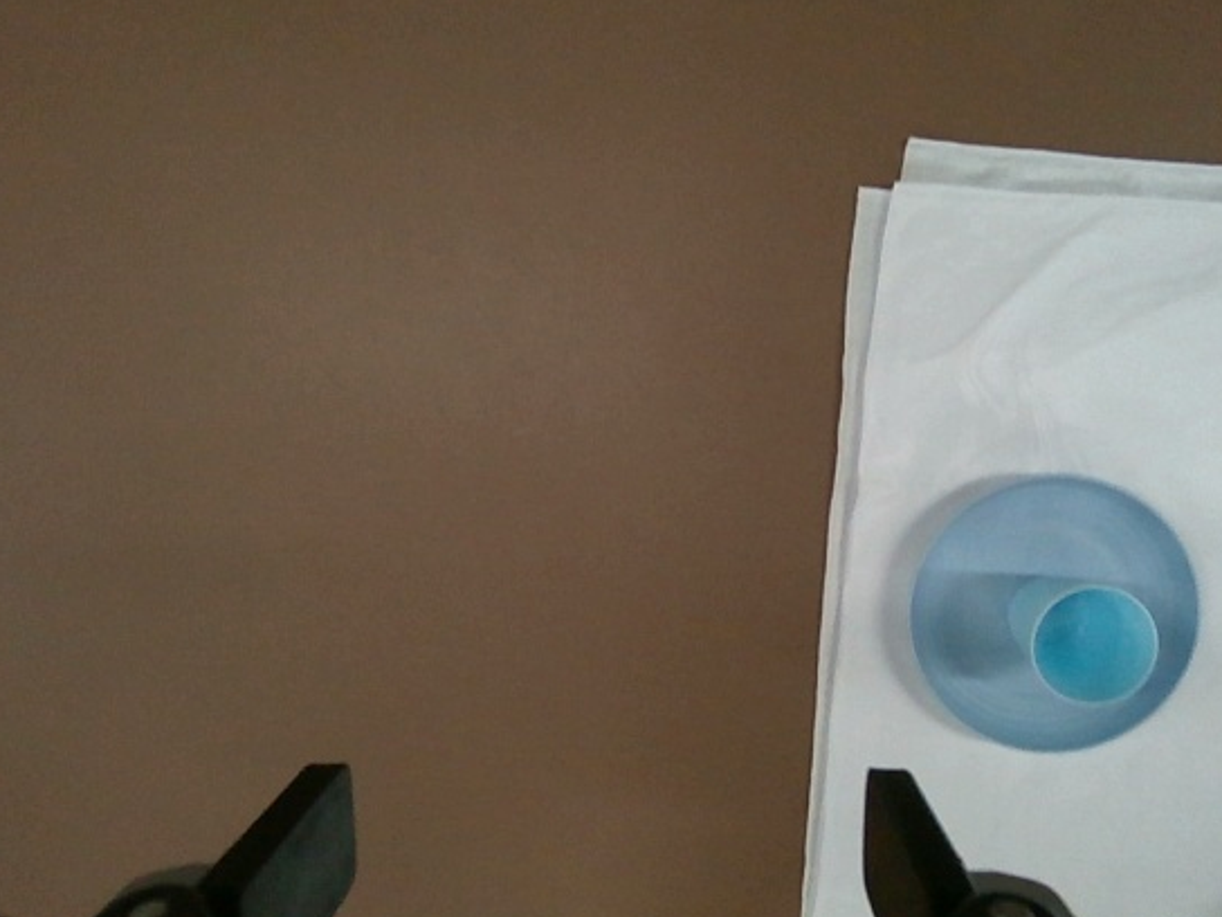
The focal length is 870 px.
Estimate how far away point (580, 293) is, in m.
0.644
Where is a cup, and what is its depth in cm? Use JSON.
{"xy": [1088, 637], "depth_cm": 59.2}
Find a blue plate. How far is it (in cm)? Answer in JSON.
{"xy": [1063, 527], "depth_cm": 61.5}
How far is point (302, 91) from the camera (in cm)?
65.0
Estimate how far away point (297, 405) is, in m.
0.672
